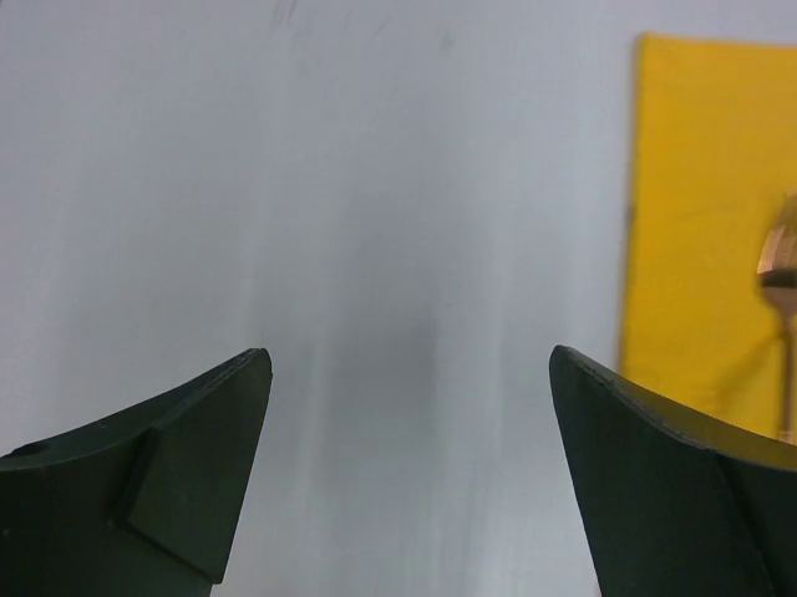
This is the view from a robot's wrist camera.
remaining stroke from the fingertips to the gold spoon:
8.8cm
